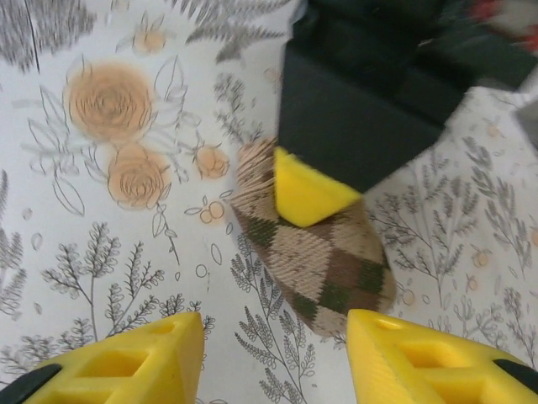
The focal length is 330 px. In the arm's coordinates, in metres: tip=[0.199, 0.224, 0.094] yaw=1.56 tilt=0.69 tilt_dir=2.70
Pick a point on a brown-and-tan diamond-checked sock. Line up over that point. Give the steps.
Brown-and-tan diamond-checked sock: at (329, 268)
Going straight down, the gripper lands at: (222, 299)
Error right in the picture ≈ 0.036 m
Error up in the picture ≈ 0.015 m
Picture right, in the arm's axes = (cos(yaw), sin(yaw)) = (cos(1.56), sin(1.56)) = (0.011, 1.000)
Picture up, in the arm's axes = (-sin(yaw), cos(yaw)) = (-1.000, 0.011)
Move = error right × picture right + error up × picture up = 0.036 × (0.011, 1.000) + 0.015 × (-1.000, 0.011) = (-0.015, 0.036) m
Target = tip + move = (0.199, 0.224) + (-0.015, 0.036) = (0.184, 0.260) m
Distance to move = √((-0.015)² + 0.036²) = 0.039 m
Lined up to begin with (within 0.02 m)? 0.039 ≥ 0.02, so no
